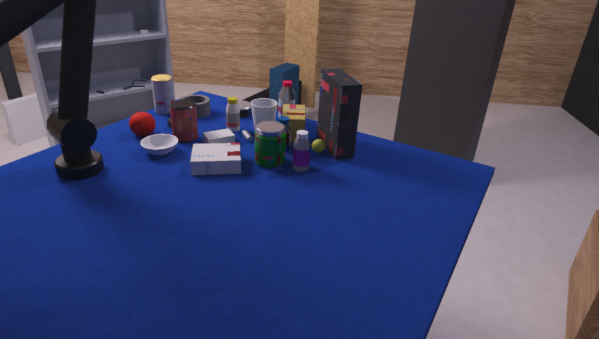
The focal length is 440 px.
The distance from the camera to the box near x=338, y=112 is 117.3 cm.
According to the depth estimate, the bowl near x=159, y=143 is 125.6 cm from the camera.
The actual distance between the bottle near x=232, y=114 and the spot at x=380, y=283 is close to 75.0 cm.
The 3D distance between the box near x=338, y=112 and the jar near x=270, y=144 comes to 20.5 cm.
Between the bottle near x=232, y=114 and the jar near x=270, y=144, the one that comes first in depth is the jar.
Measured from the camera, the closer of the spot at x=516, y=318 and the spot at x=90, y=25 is the spot at x=90, y=25.
